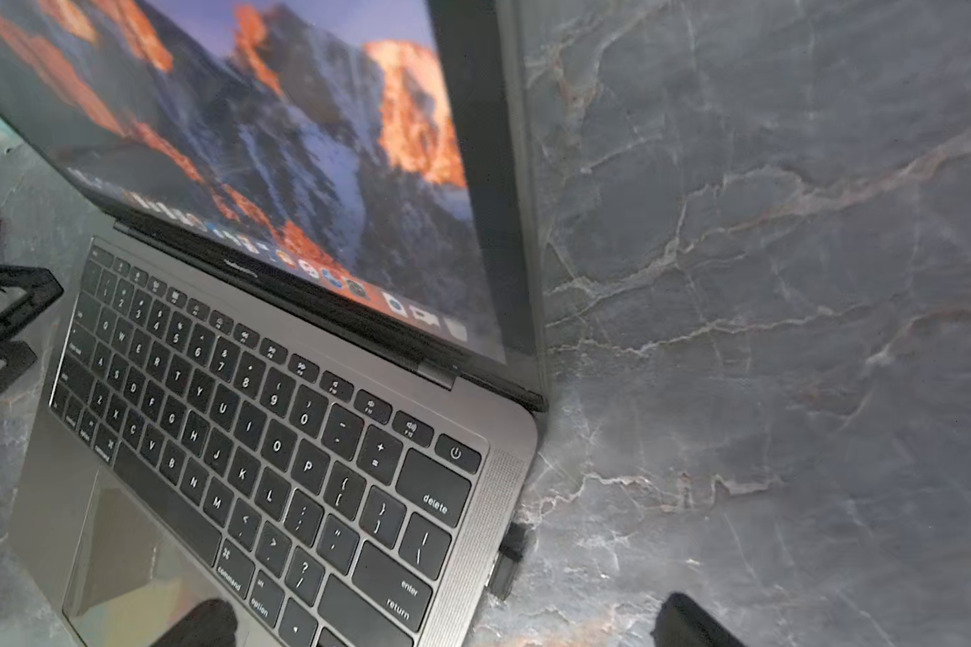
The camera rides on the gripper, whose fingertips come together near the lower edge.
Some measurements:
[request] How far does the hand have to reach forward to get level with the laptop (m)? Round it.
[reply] 0.09 meters
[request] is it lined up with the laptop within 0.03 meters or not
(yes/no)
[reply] no
